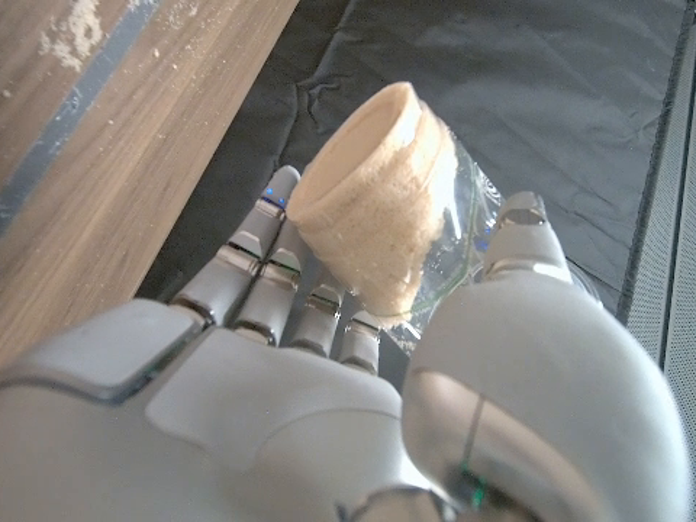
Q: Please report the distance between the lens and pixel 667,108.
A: 0.815m.
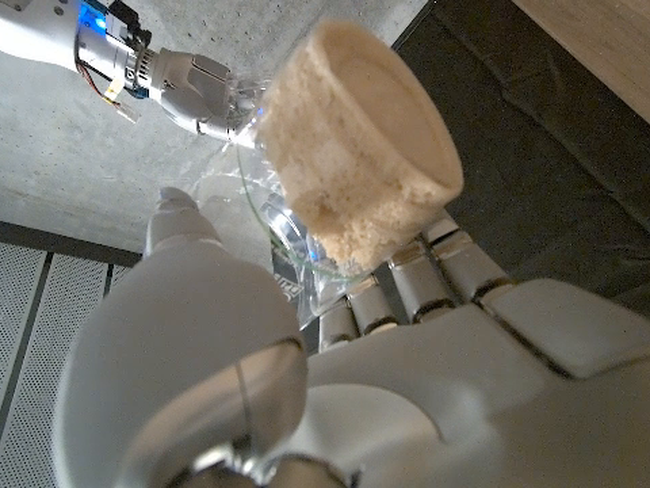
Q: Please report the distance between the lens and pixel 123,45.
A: 0.347m.
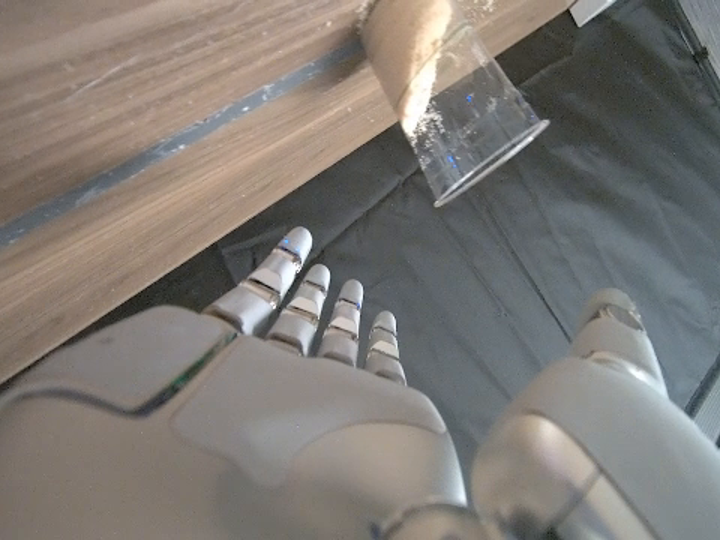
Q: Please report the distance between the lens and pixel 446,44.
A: 0.226m.
